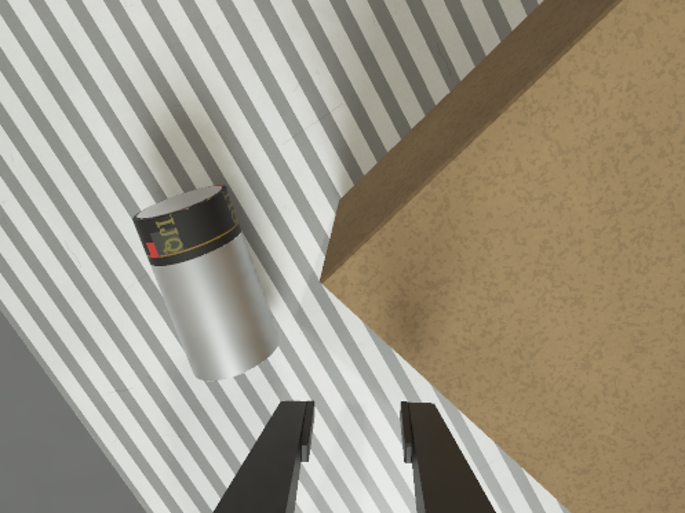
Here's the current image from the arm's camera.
If you want to line up with the battery, is it a left or a right move?
Answer:
Left
Sideways adjustment for the point at column 110, row 126 (centimeters)?
Answer:
9.0 cm to the left
how far do the fingers have to go forward to get to the battery
Use centimeters.
Answer:
~5.6 cm
Along the approach axis only, how far from the fingertips to the point at column 110, row 126 (centimeters)?
Answer:
~8.9 cm
What's the straight-line gap from fingertip to the point at column 97, row 349 (centimeters)?
Answer:
~14.3 cm
